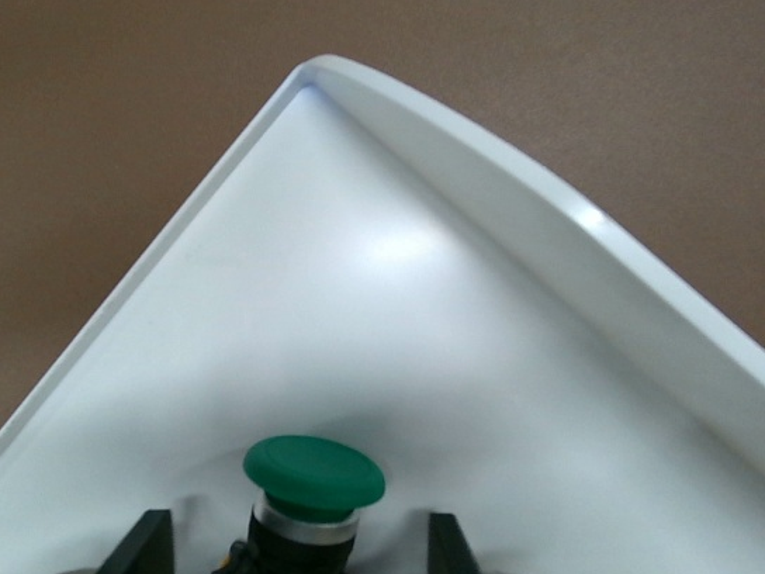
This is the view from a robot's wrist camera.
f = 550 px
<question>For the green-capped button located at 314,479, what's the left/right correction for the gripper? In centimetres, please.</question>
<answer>0.4 right</answer>
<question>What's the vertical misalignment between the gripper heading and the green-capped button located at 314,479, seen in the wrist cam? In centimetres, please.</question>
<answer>2.5 up</answer>
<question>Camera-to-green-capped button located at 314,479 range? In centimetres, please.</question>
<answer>14.1</answer>
